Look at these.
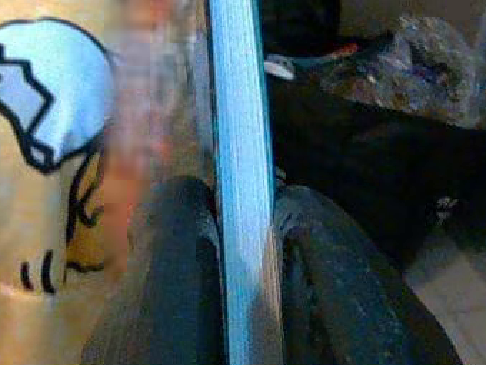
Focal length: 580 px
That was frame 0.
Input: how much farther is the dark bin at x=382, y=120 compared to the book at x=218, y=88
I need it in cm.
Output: 82.7 cm
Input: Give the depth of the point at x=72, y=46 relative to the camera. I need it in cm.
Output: 36.6 cm
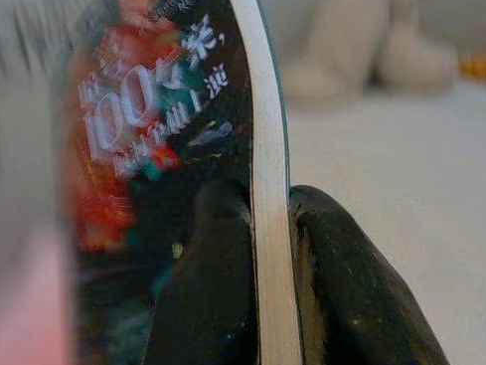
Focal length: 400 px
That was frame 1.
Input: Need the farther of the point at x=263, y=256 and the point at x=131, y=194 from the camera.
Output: The point at x=131, y=194
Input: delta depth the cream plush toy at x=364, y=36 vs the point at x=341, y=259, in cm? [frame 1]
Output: 83.4 cm
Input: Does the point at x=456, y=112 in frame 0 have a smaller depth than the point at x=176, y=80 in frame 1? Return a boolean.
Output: False
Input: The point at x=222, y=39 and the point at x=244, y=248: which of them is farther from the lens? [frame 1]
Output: The point at x=222, y=39
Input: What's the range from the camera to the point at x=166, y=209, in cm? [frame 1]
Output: 13.0 cm
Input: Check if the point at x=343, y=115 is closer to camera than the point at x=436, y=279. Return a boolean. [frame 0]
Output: True
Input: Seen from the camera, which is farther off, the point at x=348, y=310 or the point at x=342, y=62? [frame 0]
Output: The point at x=342, y=62
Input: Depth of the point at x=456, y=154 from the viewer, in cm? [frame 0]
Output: 93.9 cm
